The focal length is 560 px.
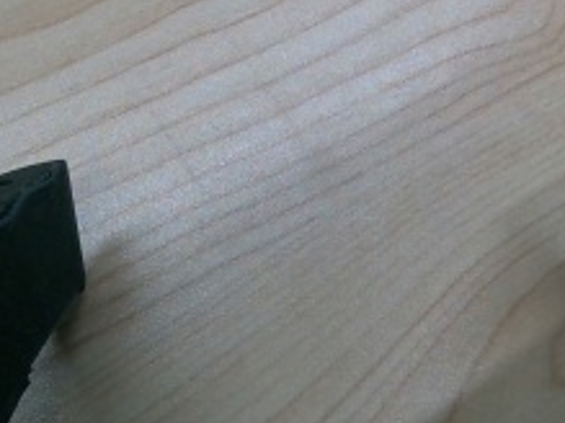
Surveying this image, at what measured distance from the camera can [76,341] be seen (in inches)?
3.74

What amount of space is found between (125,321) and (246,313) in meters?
0.02

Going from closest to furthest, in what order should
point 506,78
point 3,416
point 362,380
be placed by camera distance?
1. point 3,416
2. point 362,380
3. point 506,78

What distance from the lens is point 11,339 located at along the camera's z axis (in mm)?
71

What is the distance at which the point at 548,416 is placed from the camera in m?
0.09

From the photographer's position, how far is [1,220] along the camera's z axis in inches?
2.74

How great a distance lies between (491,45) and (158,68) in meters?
0.07

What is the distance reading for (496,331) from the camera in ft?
0.31

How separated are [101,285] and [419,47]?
0.08 metres

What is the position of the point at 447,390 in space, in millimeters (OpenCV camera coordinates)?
(27, 29, 91)

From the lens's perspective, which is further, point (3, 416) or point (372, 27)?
point (372, 27)

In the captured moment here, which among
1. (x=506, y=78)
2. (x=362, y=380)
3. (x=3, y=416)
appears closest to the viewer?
(x=3, y=416)

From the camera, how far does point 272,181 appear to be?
4.16 inches

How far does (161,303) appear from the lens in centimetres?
9.7

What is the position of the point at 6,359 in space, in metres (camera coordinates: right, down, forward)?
(-0.034, 0.018, 0.069)

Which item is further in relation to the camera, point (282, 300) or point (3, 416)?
point (282, 300)

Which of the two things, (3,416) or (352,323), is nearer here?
(3,416)

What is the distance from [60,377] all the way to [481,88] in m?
0.10

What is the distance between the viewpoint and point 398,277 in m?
0.10

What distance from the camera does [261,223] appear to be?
103 mm

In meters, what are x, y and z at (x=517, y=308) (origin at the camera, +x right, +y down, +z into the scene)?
(0.041, 0.017, 0.096)

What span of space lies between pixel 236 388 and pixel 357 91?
62 millimetres

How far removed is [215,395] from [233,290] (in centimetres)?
1.8
